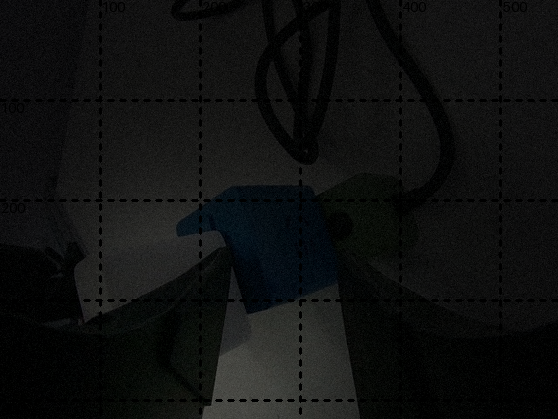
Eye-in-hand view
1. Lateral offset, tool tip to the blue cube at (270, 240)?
0.006 m left
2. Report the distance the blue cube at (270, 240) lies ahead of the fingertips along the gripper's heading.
0.011 m
